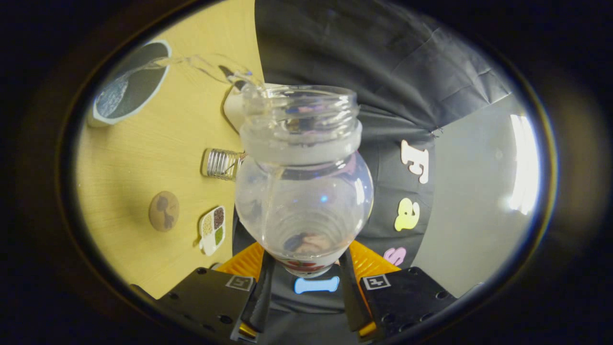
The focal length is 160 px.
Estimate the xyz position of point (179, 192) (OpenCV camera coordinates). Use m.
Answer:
(-0.280, 0.034, 0.245)

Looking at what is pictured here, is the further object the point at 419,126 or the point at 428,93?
the point at 419,126

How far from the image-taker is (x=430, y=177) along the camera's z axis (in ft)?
3.383

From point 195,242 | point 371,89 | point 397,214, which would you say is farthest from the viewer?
point 397,214

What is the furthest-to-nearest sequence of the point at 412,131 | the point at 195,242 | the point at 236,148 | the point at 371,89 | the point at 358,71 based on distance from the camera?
the point at 412,131 > the point at 371,89 > the point at 358,71 > the point at 236,148 > the point at 195,242

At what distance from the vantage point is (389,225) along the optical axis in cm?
87.1

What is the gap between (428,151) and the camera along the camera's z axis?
1.067 meters

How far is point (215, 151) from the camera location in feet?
1.095

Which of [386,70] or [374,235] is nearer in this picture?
[386,70]

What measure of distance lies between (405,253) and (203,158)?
1.349 metres

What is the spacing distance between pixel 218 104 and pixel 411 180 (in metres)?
1.180

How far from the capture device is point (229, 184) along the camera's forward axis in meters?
0.521

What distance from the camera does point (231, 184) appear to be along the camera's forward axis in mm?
540

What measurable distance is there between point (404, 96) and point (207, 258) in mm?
1388

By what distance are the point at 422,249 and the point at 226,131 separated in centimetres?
193.3

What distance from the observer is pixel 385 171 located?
0.909 m

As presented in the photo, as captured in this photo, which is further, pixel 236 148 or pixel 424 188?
pixel 424 188

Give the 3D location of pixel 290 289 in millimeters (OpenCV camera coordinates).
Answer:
(-124, 767, 711)

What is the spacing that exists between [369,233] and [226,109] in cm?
95.3

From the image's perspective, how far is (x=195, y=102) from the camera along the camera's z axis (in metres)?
0.224

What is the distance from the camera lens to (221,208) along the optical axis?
44.3cm

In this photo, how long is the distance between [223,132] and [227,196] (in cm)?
26.4

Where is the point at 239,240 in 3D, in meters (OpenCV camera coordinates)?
(-0.373, 0.371, 0.697)
